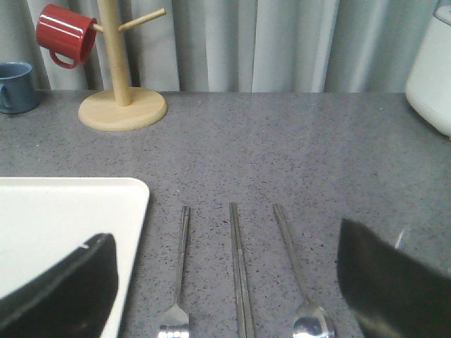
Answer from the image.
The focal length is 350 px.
Suppose the spoon @ (312, 323) is to be moved into the fork @ (174, 320)'s column of the photo. Is the needed shift toward the right?
[a] no
[b] yes
a
Starting at the spoon @ (312, 323) in the picture, which direction, right or left, leads horizontally to the fork @ (174, 320)?
[a] right
[b] left
b
